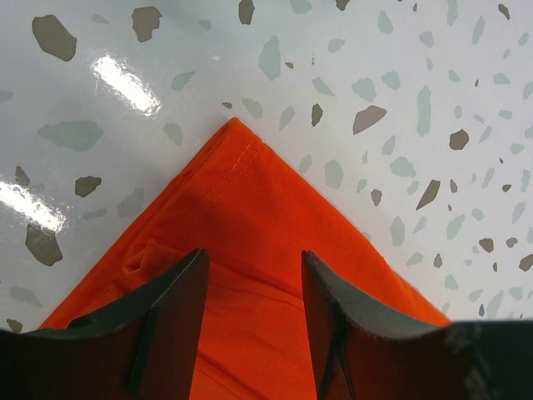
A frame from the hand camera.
What's the z-distance of the cloth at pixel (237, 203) from the camera? Give it in millimeters. 171 mm.
How much lateral travel brings the tool tip in line with the cloth? Give it in millimeters. Left by 10 mm.
